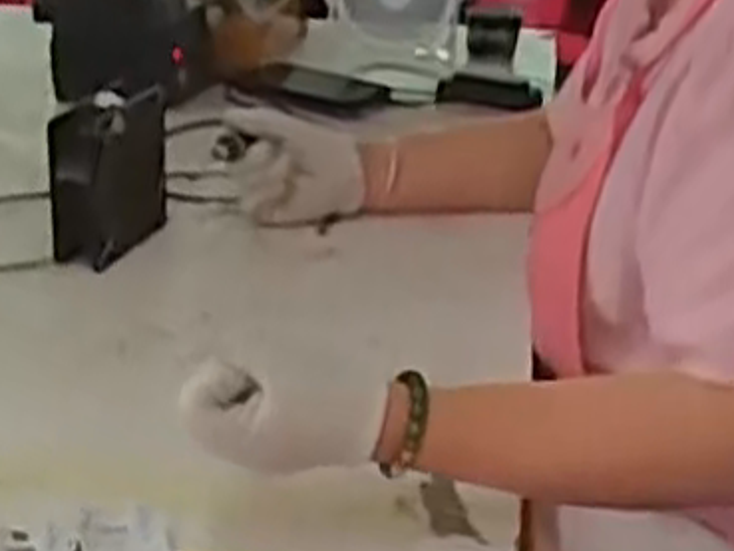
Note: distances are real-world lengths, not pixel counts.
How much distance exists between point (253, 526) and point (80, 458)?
0.400 ft

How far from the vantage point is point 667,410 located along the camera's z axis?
0.730 meters

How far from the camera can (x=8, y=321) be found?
950mm

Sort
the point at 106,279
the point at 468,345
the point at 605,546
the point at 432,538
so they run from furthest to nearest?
the point at 468,345
the point at 106,279
the point at 605,546
the point at 432,538

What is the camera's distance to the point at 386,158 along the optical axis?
1046 mm

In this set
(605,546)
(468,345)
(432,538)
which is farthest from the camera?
(468,345)

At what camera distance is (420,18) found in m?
1.466

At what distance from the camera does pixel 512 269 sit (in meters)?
1.146

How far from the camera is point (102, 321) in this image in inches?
37.69

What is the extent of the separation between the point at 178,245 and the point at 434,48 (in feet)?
1.670

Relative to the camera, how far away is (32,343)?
94.0 centimetres

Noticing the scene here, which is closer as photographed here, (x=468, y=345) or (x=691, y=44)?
(x=691, y=44)

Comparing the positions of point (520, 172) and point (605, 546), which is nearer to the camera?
point (605, 546)

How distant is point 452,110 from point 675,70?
48.1 centimetres

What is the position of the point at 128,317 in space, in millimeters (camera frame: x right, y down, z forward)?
(-163, 28, 959)

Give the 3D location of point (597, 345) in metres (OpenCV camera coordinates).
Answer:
(0.139, 0.043, 0.892)

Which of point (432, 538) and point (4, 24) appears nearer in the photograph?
point (432, 538)

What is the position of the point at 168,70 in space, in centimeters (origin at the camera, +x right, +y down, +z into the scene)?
(-19.6, -20.2, 139.7)

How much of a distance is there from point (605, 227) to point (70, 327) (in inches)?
14.11

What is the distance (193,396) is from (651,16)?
0.410m

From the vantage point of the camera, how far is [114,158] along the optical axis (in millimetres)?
1056

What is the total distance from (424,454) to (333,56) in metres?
0.891

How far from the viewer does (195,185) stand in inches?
44.21
